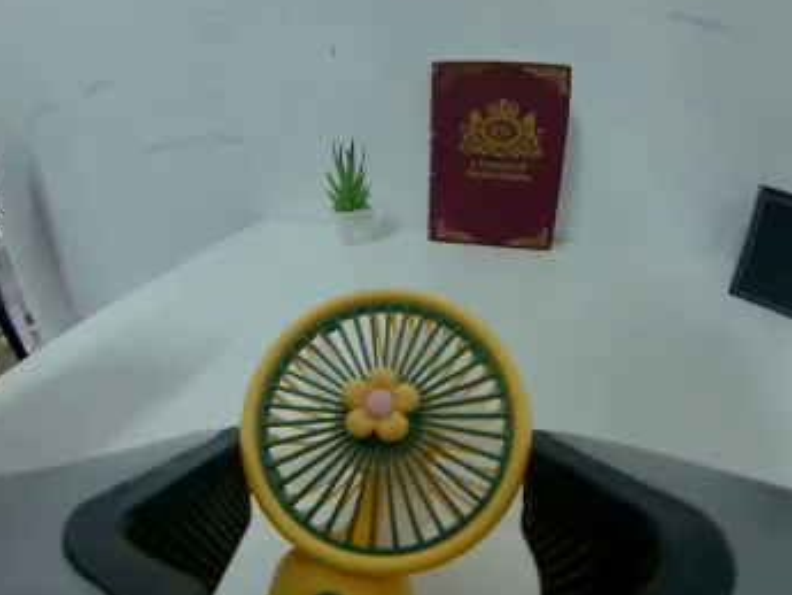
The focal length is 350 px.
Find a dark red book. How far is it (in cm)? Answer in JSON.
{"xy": [499, 118], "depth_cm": 36.8}
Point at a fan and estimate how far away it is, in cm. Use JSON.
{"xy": [386, 430], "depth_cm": 8.8}
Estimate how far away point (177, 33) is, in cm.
46.9
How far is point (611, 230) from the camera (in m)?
0.40
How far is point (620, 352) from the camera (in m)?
0.23
